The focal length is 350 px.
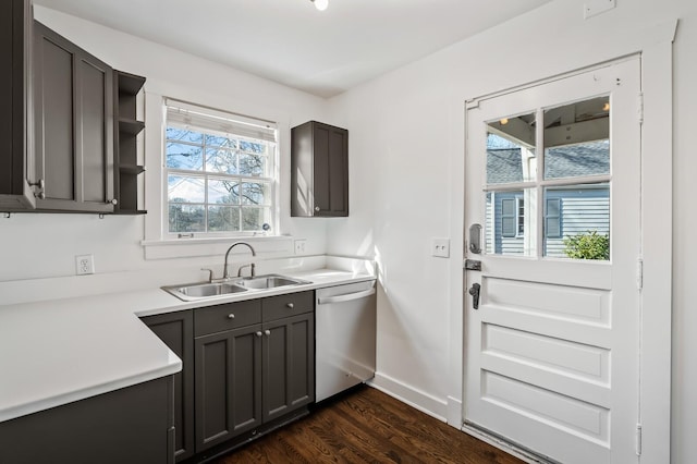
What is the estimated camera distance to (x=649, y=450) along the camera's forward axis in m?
1.61

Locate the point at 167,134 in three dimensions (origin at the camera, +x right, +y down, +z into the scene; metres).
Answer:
(-1.25, -0.67, 2.44)

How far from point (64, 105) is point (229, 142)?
1244 millimetres

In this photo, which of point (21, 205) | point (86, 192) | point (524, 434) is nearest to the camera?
point (21, 205)

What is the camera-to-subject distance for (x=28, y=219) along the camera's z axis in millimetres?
1887

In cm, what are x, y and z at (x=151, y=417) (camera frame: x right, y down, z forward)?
(-60, 57, 109)

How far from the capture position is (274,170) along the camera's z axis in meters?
2.99

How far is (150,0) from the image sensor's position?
188 cm

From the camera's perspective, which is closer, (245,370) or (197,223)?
(245,370)

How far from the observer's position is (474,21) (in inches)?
81.7

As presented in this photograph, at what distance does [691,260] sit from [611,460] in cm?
103

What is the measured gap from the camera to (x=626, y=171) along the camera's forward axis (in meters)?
1.68

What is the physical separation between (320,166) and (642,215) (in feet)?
6.82

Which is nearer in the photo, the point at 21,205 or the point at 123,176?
the point at 21,205

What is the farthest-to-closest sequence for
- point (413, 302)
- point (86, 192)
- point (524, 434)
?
point (413, 302) > point (524, 434) > point (86, 192)

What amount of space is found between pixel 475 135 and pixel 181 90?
1.99m

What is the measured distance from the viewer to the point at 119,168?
6.37 ft

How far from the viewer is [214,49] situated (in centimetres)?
241

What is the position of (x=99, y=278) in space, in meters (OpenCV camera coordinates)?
(-1.47, 0.27, 2.09)

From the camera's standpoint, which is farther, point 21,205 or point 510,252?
point 510,252

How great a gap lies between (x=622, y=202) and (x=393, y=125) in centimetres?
156

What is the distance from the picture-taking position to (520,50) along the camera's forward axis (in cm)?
202

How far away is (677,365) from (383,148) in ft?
6.91
